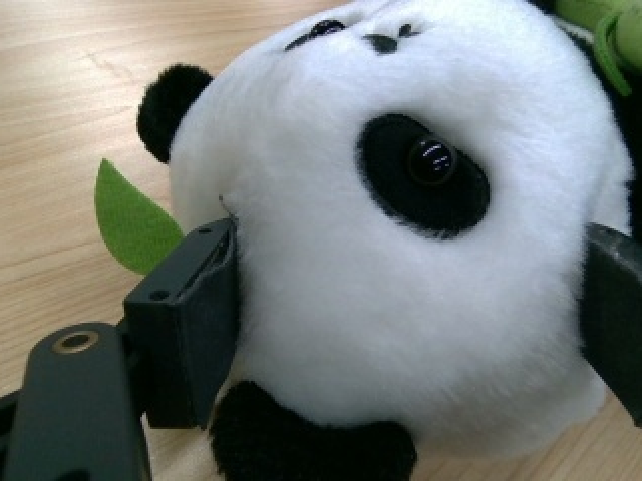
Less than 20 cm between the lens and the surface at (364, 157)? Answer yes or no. yes
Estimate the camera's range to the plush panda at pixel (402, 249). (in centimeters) 8.8 cm
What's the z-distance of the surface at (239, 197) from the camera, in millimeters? 94 mm
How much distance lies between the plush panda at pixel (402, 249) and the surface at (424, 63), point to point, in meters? 0.042 m
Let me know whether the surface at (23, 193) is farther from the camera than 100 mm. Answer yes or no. yes
